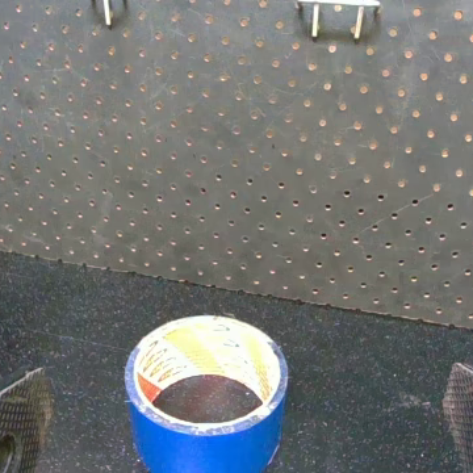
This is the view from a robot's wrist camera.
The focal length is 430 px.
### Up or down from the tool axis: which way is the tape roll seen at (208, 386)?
down

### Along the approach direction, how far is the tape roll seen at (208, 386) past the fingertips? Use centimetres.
13.8 centimetres

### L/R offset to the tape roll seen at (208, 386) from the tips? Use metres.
0.031 metres left

